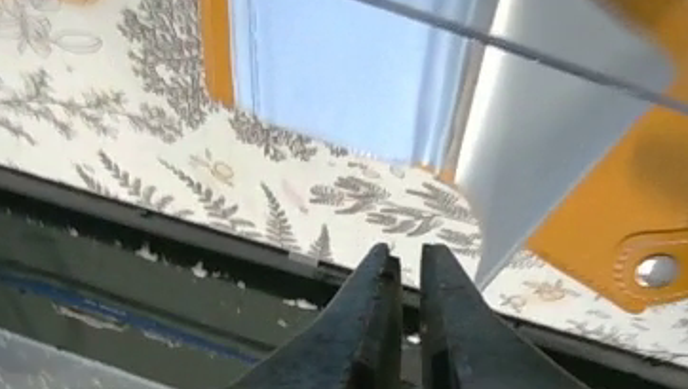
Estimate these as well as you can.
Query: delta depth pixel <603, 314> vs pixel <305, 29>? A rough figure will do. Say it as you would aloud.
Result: two inches
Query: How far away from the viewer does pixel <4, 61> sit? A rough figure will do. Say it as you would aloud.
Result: twelve inches
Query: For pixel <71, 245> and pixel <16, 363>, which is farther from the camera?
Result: pixel <16, 363>
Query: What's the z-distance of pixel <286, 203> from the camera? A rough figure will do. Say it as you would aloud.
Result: twelve inches
